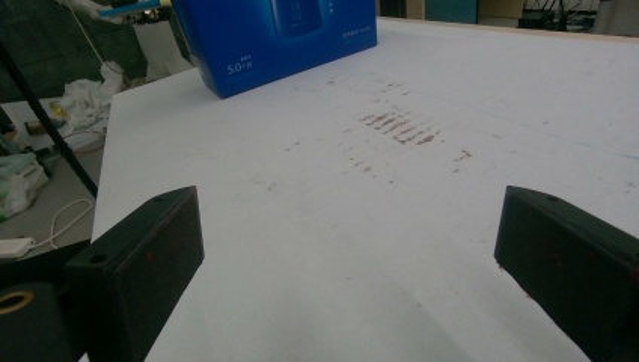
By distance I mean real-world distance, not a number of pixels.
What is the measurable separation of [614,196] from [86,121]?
3163mm

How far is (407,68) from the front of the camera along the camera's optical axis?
0.38 metres

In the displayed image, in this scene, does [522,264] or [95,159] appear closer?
[522,264]

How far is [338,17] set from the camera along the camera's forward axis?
43.3 centimetres

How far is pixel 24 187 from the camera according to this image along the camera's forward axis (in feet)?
6.17

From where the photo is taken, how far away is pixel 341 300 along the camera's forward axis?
149mm

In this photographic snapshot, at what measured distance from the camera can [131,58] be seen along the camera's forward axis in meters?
2.90

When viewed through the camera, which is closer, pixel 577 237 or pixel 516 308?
pixel 577 237

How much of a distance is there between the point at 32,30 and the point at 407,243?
388.8 cm

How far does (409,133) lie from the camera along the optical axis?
258 mm

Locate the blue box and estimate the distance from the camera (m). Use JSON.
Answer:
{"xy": [279, 38], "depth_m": 0.410}

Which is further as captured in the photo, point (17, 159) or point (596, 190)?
point (17, 159)

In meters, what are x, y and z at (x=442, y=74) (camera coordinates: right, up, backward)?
(0.130, 0.112, -0.346)

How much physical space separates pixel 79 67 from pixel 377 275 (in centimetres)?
378.3

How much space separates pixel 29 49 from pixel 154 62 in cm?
143.5

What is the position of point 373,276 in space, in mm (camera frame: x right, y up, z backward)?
(26, -46, -156)

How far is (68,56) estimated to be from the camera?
115.93 inches

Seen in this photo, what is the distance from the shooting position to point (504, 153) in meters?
0.21
